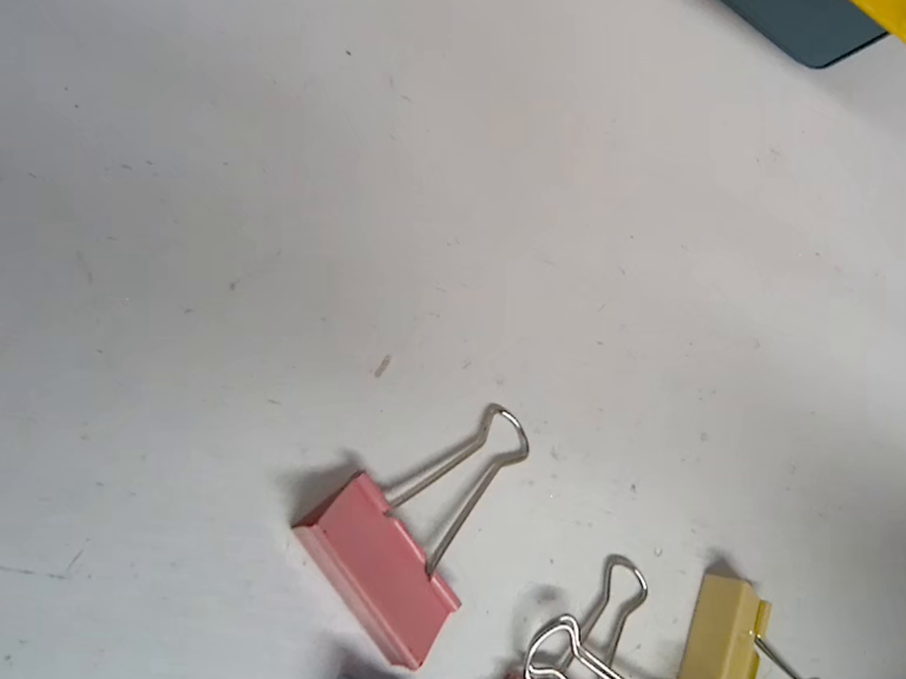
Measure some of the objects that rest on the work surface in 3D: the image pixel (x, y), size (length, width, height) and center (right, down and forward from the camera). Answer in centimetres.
pink binder clip: [383, 575], [6.5, 5.1, 1.8], [-0.8, 5.6, 25.4] cm

